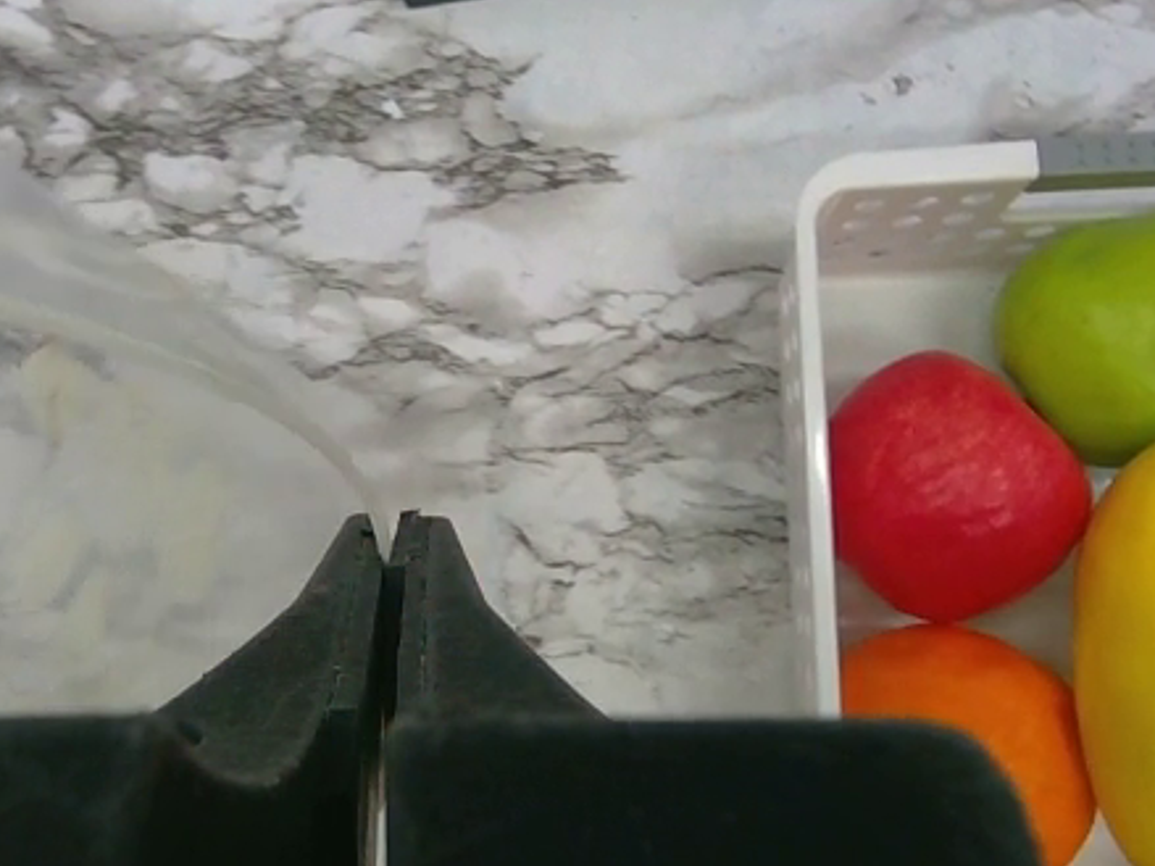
If you stood in front of the camera looking at it, would the red apple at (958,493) be on your left?
yes
If the red apple swapped spots with whatever lies at the centre of the frame, would the red apple head left or right?
left
